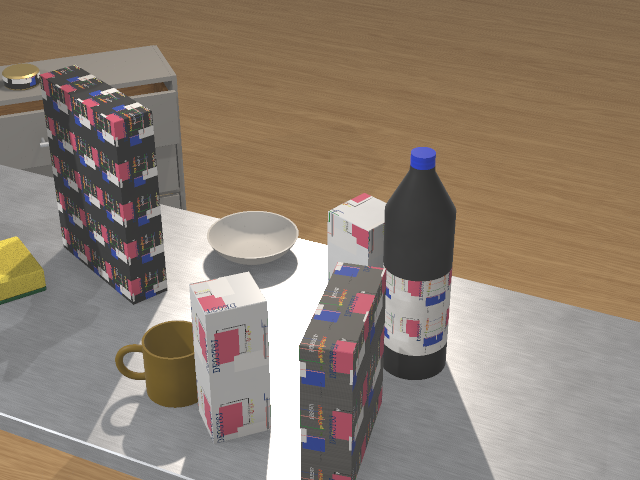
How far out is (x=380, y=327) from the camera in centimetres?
134.2

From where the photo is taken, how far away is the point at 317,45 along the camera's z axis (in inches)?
191.66

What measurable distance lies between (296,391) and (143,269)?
30.8cm

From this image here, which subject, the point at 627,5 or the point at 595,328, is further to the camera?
the point at 627,5

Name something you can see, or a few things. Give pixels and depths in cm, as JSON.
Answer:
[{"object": "box", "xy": [342, 373], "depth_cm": 120.5}, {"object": "bottle", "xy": [418, 271], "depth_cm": 138.3}]

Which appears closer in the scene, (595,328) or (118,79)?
(595,328)

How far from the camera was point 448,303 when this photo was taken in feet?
4.721

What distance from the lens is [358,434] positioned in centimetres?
129.0

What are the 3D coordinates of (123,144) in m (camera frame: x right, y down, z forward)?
(-0.260, -0.127, 1.491)

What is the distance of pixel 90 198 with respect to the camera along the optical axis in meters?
1.609

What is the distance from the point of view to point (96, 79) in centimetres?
158.7

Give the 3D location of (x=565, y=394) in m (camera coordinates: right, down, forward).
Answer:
(0.315, 0.199, 1.446)

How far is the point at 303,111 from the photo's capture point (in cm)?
429.8

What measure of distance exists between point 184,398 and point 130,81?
1.378m

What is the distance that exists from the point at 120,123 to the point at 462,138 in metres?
2.746

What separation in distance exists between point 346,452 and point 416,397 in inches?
8.11

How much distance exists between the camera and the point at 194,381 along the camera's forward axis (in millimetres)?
1415

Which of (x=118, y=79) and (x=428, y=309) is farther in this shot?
(x=118, y=79)
